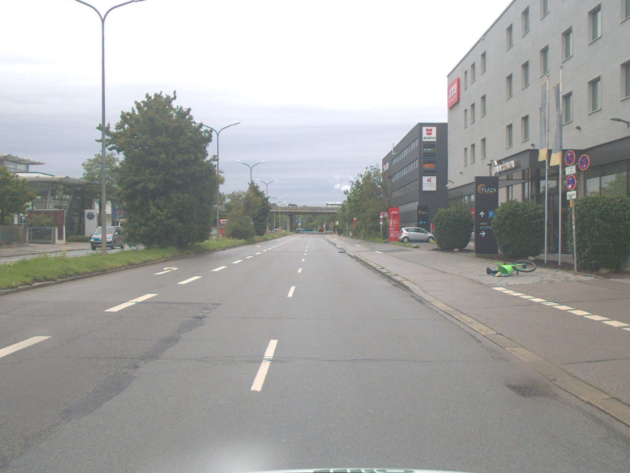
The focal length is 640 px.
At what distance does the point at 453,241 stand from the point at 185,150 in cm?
1697

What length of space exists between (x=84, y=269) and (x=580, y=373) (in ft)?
53.5

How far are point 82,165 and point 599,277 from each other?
241 feet

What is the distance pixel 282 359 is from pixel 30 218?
65.0m

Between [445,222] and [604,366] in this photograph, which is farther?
[445,222]

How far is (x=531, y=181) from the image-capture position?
37.7 meters

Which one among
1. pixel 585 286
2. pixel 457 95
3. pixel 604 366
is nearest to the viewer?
pixel 604 366

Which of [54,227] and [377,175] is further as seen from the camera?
[377,175]

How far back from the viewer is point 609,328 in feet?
29.9

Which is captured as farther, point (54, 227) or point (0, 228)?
point (54, 227)

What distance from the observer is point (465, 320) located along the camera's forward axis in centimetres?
1078

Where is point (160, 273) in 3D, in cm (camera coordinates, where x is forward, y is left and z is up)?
(2164, 523, -120)

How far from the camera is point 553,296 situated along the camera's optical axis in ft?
42.5

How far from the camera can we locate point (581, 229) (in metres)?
19.4

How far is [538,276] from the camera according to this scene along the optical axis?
1683 centimetres

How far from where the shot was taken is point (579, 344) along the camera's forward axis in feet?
26.7

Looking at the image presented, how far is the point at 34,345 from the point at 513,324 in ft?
23.2

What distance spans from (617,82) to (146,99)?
74.3 ft

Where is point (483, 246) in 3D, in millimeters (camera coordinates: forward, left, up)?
(30151, -8054, -474)

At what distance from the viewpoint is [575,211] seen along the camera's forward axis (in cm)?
1969

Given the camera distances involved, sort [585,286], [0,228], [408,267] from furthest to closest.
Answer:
[0,228], [408,267], [585,286]

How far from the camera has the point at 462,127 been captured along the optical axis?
55.4m

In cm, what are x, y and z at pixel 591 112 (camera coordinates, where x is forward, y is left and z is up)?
(2957, -1299, 554)
